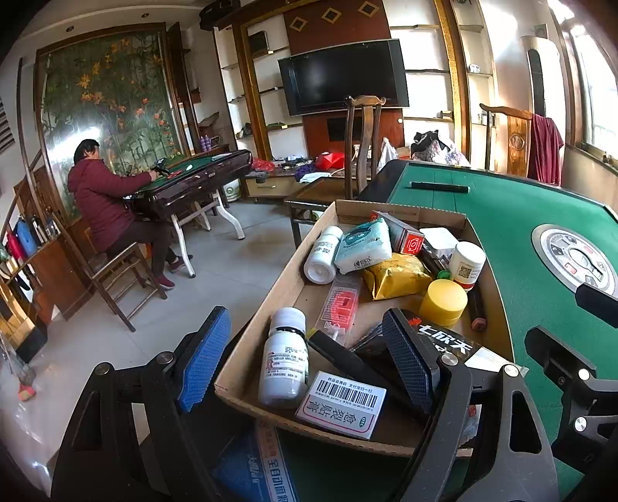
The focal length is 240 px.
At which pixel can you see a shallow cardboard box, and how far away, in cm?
(247,370), 16.4 cm

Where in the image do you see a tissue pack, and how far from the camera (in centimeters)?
(363, 245), 22.1 centimeters

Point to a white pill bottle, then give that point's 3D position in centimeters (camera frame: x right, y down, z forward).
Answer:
[284,359], at (-1.4, 7.1, 14.7)

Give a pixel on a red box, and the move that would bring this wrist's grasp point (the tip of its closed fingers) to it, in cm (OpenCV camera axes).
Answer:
(406,235), offset (10.6, -5.3, 10.5)

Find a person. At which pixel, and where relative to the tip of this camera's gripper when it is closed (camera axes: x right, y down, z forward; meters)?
(112,204), offset (-1.151, -0.322, 0.922)

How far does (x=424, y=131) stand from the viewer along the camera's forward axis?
1.834 m

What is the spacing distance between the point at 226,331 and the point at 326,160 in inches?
89.00

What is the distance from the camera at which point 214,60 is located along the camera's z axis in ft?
7.137

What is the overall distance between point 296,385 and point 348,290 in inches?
4.27

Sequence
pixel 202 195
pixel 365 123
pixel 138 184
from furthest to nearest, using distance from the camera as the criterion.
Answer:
1. pixel 202 195
2. pixel 138 184
3. pixel 365 123

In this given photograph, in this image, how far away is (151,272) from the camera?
1402 mm

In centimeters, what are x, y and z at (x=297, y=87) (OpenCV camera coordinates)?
(-8.7, -168.6, 200.3)

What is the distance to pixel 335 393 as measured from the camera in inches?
4.77

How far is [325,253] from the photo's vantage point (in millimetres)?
241

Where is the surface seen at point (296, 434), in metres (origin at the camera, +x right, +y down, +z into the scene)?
(-0.006, 0.133, 0.137)

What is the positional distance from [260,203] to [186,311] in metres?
1.628

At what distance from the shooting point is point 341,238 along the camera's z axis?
0.892 ft

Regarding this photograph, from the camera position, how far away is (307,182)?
186.8 cm

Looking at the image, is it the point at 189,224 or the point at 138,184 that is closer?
the point at 138,184

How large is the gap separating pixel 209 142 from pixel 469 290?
133.97 inches

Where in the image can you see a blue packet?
(258, 463)

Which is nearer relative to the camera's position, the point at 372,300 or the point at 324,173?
the point at 372,300

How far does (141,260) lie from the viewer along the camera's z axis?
1.336m
